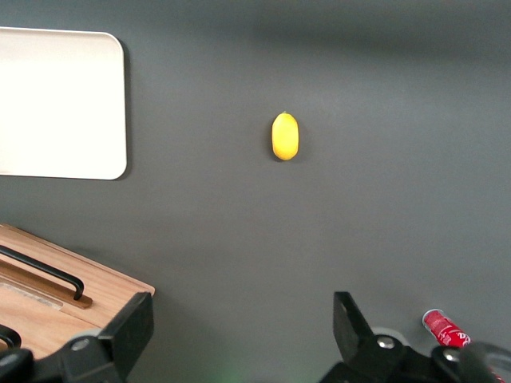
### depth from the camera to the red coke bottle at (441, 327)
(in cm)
About 60.3 cm

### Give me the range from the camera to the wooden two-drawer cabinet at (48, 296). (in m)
About 0.477 m

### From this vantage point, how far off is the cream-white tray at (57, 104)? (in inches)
About 22.4 in

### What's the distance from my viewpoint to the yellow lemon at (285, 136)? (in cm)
About 54.2 cm

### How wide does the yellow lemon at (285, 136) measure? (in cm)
About 5.2 cm

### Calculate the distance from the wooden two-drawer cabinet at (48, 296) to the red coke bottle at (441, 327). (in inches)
About 28.0 in

